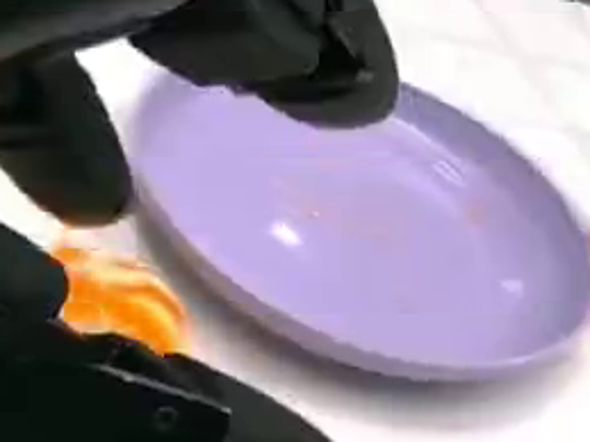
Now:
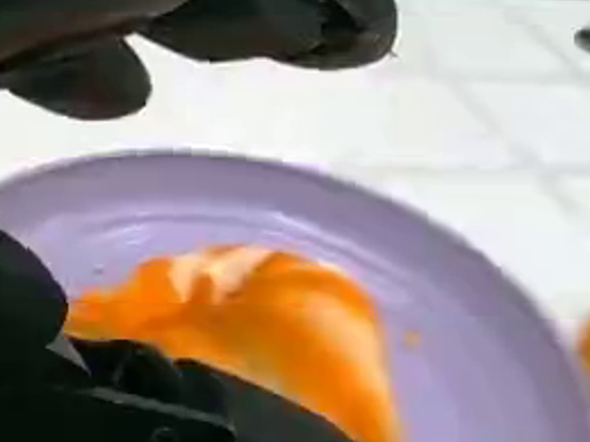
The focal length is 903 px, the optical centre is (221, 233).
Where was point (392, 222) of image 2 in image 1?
[468, 136]
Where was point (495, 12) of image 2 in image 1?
[560, 12]
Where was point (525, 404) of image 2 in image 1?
[544, 262]
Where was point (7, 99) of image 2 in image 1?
hidden
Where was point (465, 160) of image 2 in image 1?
[522, 115]
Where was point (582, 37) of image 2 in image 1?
out of view
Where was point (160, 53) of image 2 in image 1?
out of view
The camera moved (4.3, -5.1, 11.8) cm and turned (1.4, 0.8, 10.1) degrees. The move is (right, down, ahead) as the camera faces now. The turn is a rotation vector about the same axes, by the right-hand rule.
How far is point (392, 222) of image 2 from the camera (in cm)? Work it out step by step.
In image 1: (468, 136)
Lens distortion: small
With the camera's turn undone = (468, 136) rotated by (-1.4, -0.8, -10.1) degrees = (435, 118)
Parallax in y = 118 - 222 = -104 px
Pixels from centre = 118 - 233 = -115 px
Depth = (focal length * move down - pixels from centre * move ahead) / parallax = (903 * (-5.1) - (-115) * 11.8) / (-104) = (-4605.3 - (-1357)) / (-104) = -3248.3 / (-104) = 31.2 cm
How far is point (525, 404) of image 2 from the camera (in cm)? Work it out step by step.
In image 1: (544, 262)
Lens distortion: small
With the camera's turn undone = (544, 262) rotated by (-1.4, -0.8, -10.1) degrees = (532, 228)
Parallax in y = 228 - 404 = -176 px
Pixels from centre = 228 - 233 = -5 px
Depth = (focal length * move down - pixels from centre * move ahead) / parallax = (903 * (-5.1) - (-5) * 11.8) / (-176) = (-4605.3 - (-59)) / (-176) = -4546.3 / (-176) = 25.8 cm
